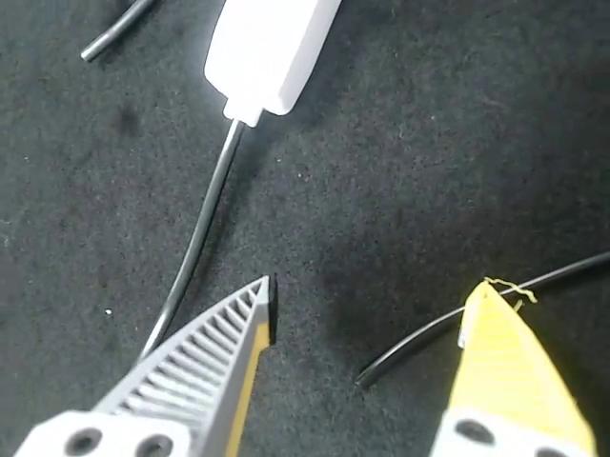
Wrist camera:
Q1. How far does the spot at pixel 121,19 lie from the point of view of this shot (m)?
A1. 0.173 meters from the camera.

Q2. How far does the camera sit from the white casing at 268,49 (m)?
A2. 0.131 meters, roughly.

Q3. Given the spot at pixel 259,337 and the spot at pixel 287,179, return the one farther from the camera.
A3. I'd go with the spot at pixel 287,179.

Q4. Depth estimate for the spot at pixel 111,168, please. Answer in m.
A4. Roughly 0.171 meters from the viewpoint.

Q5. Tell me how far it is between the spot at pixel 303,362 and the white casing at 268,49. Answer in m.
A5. Roughly 0.098 meters.

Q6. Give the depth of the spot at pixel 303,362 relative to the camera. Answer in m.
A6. That's 0.139 meters.

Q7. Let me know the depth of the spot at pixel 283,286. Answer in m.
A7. About 0.143 meters from the camera.

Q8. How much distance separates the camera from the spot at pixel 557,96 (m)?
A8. About 0.122 meters from the camera.

